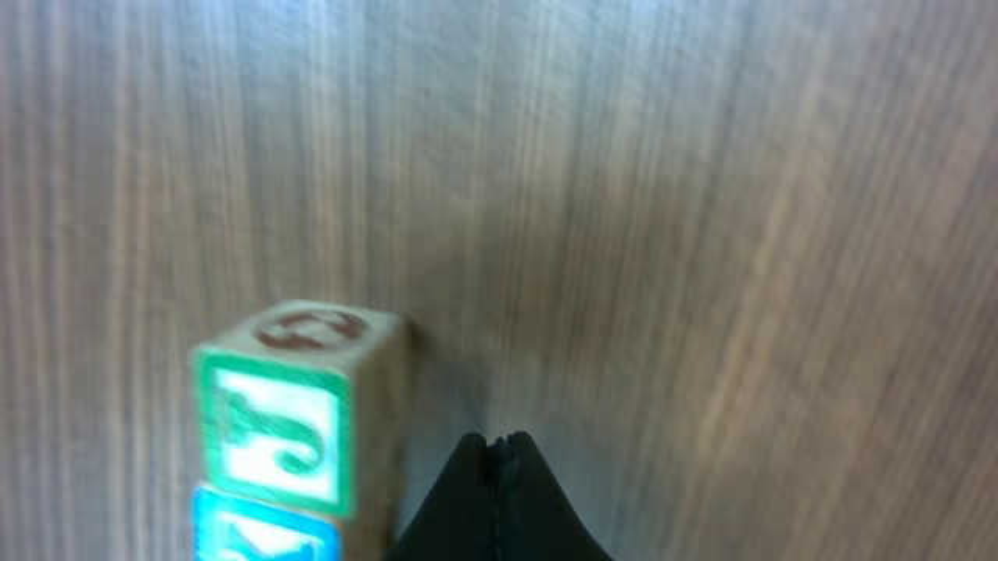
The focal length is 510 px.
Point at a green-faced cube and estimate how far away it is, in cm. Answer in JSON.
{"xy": [303, 371], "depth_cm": 8.6}
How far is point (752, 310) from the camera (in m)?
0.100
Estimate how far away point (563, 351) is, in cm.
10.9
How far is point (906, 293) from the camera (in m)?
0.095
